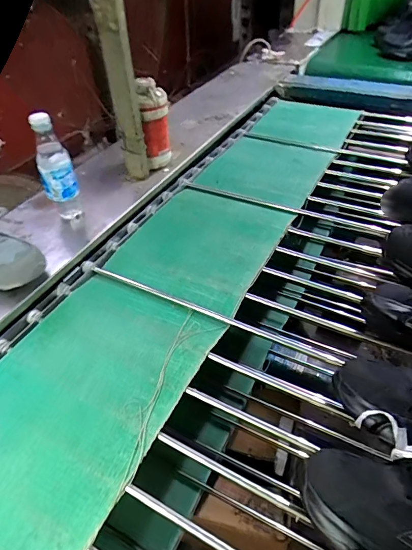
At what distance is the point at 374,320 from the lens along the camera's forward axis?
22.66 inches

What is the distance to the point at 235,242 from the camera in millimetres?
794

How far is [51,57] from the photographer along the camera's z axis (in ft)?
5.565

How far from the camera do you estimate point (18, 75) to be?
72.79 inches

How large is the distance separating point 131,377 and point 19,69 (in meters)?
1.857

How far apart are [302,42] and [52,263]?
1747mm

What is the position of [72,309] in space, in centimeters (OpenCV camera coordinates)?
(-22.9, 5.9, 67.0)

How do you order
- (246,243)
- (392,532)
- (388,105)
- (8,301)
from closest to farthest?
(392,532), (8,301), (246,243), (388,105)

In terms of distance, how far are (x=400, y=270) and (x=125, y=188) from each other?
1.983ft

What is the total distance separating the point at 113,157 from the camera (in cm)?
90.6

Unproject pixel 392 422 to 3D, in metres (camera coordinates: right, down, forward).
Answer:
(0.213, 0.168, 0.445)

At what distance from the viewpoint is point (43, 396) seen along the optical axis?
21.70 inches

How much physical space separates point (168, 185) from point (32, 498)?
688 mm

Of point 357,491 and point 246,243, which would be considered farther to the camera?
point 246,243

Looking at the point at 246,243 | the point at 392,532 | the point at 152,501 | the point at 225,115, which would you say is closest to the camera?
the point at 392,532

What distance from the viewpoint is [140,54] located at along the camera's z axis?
1022 mm

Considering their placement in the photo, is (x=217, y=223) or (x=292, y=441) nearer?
(x=292, y=441)

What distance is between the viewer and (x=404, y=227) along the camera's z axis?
27.13 inches

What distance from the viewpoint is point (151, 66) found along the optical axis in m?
1.025

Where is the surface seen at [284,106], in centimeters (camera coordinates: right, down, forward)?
(27.9, -59.8, 138.4)

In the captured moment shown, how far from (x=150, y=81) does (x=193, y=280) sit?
467mm

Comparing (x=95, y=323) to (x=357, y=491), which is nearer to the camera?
(x=357, y=491)

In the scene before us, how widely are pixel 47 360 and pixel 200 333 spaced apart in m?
0.238
